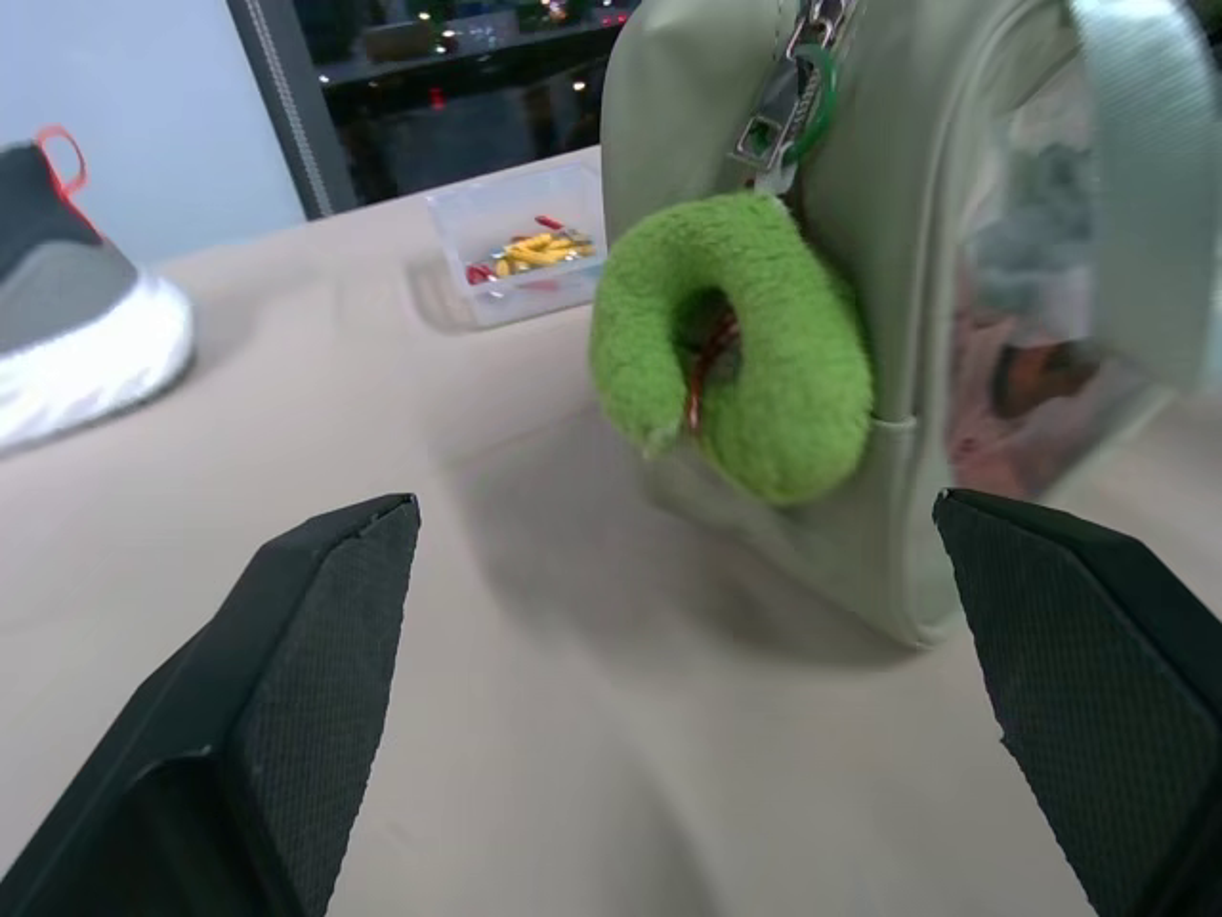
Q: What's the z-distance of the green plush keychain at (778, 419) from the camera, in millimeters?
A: 136 mm.
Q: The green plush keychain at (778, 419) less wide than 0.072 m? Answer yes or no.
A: Yes.
